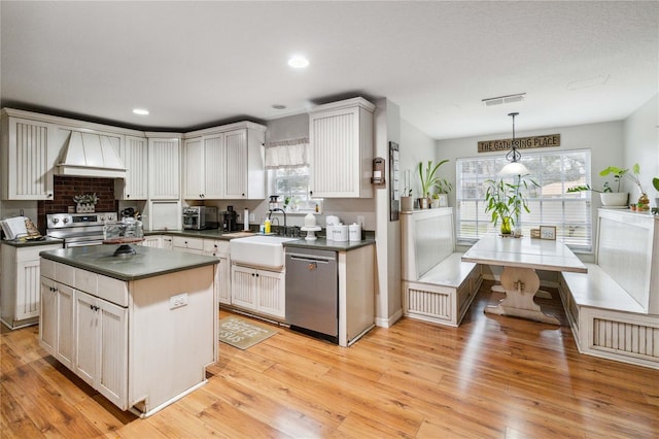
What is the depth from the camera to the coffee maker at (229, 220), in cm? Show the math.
Edges: (229, 205), (229, 232)
Real span across the view: about 39.1 cm
Span in the image = 232 - 205 = 27 px
Focal length: about 320 px
Distance = focal length * real span / span in the image = 320 * 39.1 / 27 = 463.4 cm
